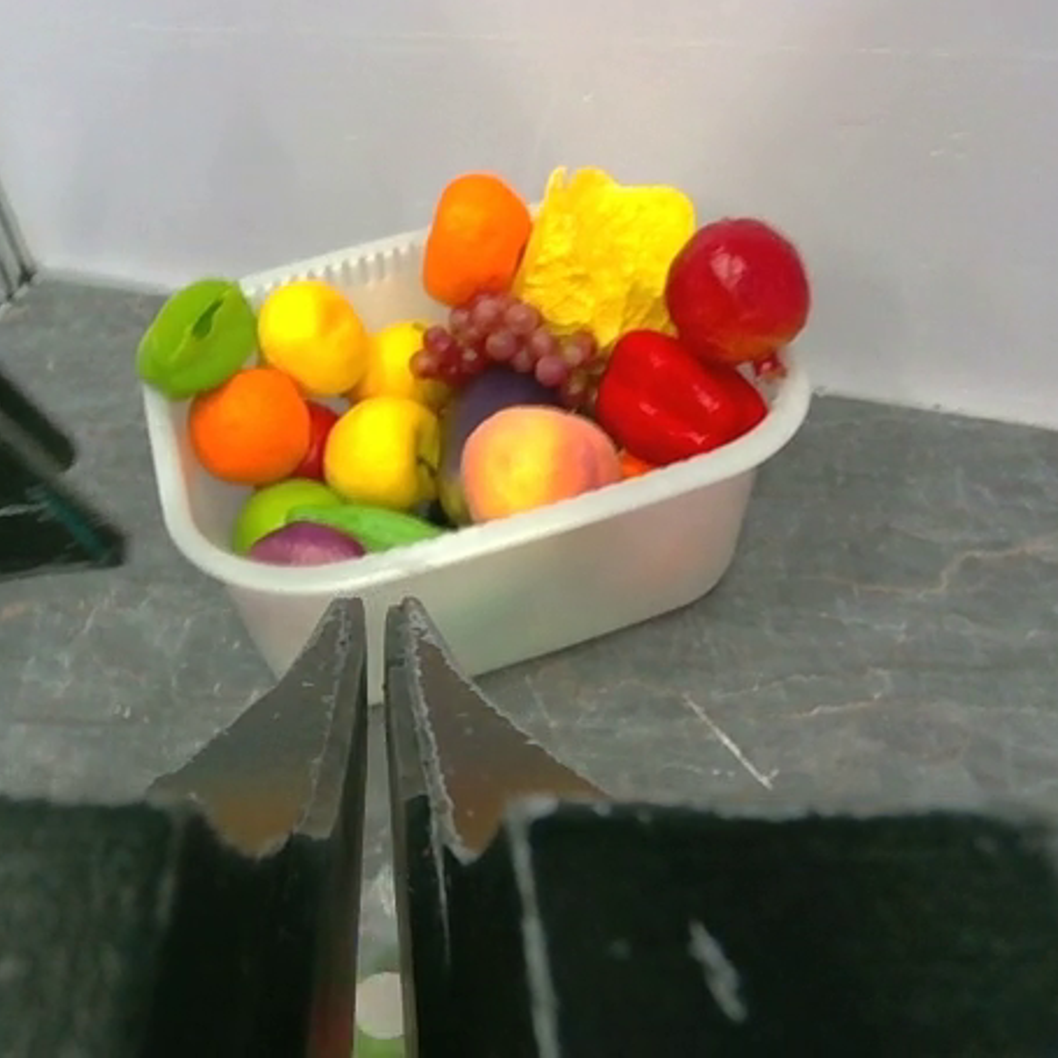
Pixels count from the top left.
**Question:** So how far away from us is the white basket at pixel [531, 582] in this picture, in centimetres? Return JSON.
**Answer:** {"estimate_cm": 50.7}

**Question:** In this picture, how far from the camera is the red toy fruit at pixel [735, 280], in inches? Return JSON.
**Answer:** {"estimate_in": 19.6}

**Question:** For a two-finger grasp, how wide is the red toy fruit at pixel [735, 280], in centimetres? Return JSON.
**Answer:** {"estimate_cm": 6.9}

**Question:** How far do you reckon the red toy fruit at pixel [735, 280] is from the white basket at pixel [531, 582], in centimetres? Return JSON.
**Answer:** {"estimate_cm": 18.1}

